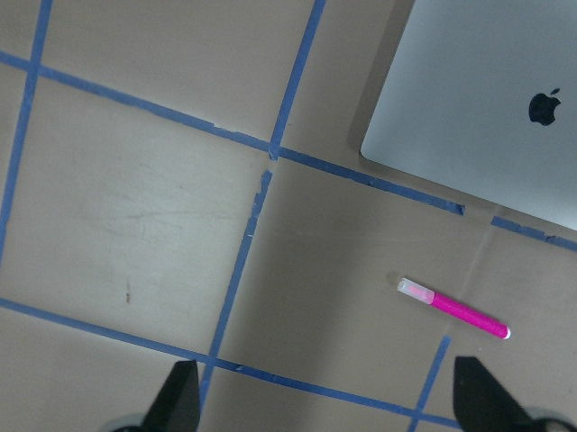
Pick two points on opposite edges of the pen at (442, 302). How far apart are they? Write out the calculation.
Actual size ~ 14.0 cm
Endpoints: (398, 282), (510, 334)
Size in pixels = sqrt((510 - 398)**2 + (334 - 282)**2) = 123 px
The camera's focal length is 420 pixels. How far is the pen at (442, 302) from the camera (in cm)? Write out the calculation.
Distance from the camera = focal length * actual size / size in pixels = 420 * 14.0 / 123 = 47.8 cm
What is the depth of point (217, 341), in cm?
45.6
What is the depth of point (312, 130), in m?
0.415
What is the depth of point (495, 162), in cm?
41.6
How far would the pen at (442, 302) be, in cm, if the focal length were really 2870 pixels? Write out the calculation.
Distance from the camera = focal length * actual size / size in pixels = 2870 * 14.0 / 123 = 326.7 cm
